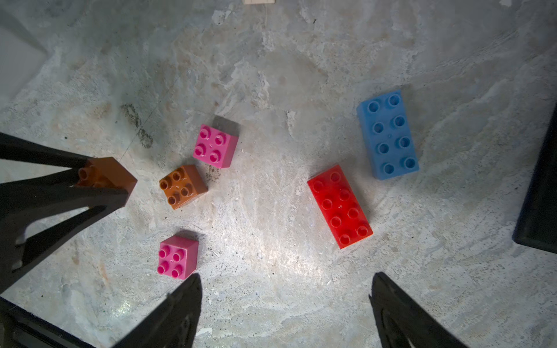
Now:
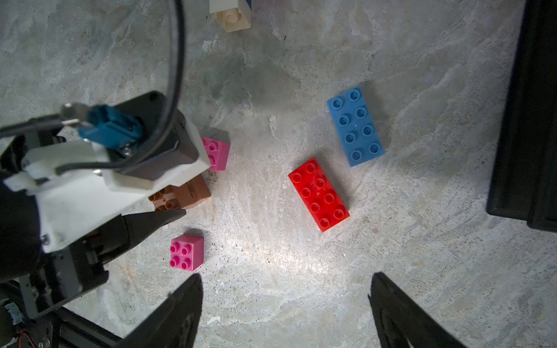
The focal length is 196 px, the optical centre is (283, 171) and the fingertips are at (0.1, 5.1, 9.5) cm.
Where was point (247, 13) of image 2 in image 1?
out of view
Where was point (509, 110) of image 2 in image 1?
[553, 136]
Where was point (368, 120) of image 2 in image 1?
[407, 130]
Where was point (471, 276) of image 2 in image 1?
[489, 303]
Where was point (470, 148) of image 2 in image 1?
[505, 172]
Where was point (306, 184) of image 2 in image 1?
[327, 194]
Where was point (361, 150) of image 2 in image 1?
[395, 163]
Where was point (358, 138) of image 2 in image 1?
[393, 149]
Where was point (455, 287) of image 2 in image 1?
[471, 314]
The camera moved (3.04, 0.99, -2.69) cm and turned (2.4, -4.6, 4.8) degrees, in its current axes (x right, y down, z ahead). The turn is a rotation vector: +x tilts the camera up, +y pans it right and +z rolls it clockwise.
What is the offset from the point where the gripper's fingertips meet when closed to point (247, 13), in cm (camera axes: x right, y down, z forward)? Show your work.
In image 1: out of view, so can't triangulate
Estimated depth ≈ 20.1 cm
Right of the camera ≈ -3.8 cm
Down from the camera ≈ -15.2 cm
From the fingertips = (right, down, depth) - fingertips = (-3.8, -15.2, 20.1) - (0.1, 5.1, 9.5) = (-3.9, -20.3, 10.6) cm
Between the fingers? no
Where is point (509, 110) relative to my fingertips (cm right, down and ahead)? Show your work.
In image 1: (553, 136)
Lens distortion: small
Corrected for the turn = (553, 136) rotated by (-2.4, 4.6, -4.8) degrees = (597, 115)
Shift in x = 597 - 509 = 88 px
Pixels from centre = 597 - 283 = 314 px
Depth = (focal length × move right - pixels from centre × move ahead) / shift = (196 × 3.04 - 314 × (-2.69)) / 88 = (595.84 - (-844.66)) / 88 = 1440.5 / 88 = 16.4 cm
Right of the camera ≈ 19.0 cm
Down from the camera ≈ -4.8 cm
From the fingertips = (right, down, depth) - fingertips = (19.0, -4.8, 16.4) - (0.1, 5.1, 9.5) = (18.9, -9.9, 6.9) cm
Between the fingers? no
